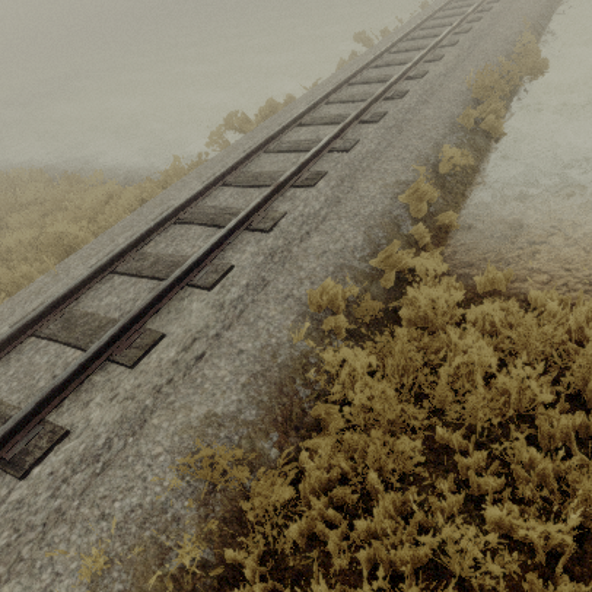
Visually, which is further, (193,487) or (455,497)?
(193,487)

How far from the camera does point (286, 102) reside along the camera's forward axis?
47.4 feet

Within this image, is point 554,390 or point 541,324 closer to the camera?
point 554,390

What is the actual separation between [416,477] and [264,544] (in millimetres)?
1435

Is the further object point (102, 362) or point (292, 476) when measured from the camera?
point (102, 362)

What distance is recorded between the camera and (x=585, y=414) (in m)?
3.88

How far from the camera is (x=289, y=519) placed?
4149 millimetres

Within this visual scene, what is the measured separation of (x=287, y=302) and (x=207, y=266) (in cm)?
143

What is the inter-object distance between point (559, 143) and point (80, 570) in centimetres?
988

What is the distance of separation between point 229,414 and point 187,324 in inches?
57.8

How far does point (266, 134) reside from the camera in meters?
10.6

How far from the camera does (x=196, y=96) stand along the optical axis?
2036 centimetres

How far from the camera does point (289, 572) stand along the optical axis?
3.83m

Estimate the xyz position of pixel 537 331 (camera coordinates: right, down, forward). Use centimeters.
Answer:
(243, 36, 457)

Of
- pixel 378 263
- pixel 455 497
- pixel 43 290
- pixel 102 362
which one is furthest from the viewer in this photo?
pixel 43 290

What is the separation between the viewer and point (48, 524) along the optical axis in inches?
163

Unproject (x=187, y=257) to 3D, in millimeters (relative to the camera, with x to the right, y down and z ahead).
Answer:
(-1560, -567, 6867)

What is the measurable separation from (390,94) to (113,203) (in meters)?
6.80

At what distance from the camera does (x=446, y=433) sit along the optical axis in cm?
426

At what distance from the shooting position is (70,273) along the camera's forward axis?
7.88m

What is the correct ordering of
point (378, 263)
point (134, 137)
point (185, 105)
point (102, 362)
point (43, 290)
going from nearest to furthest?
point (102, 362) → point (378, 263) → point (43, 290) → point (134, 137) → point (185, 105)

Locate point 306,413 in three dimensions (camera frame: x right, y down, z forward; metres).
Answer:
(0.12, 1.19, 4.76)
